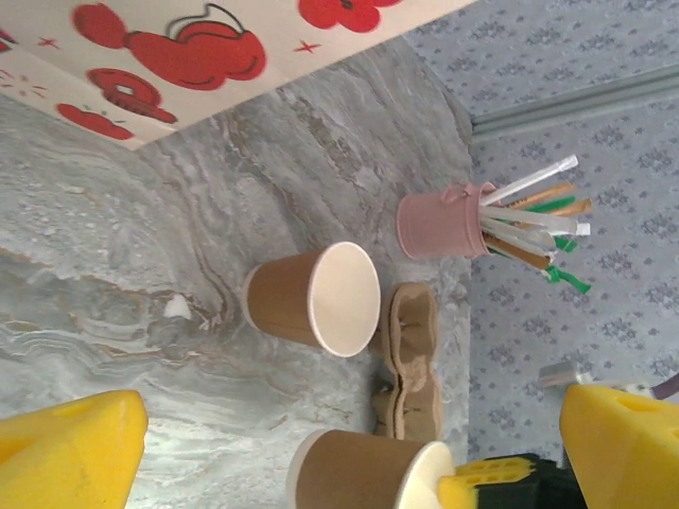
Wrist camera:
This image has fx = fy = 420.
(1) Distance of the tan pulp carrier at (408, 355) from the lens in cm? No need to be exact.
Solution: ~50 cm.
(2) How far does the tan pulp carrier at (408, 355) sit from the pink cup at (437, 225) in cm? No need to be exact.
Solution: ~17 cm.
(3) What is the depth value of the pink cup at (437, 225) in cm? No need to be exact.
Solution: ~53 cm.
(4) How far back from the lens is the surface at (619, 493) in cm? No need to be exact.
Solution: ~7 cm.
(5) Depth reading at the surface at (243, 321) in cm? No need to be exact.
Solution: ~35 cm.
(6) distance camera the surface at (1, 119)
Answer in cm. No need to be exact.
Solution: ~23 cm.
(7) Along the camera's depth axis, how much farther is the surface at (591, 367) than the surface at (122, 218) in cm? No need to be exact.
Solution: ~43 cm.
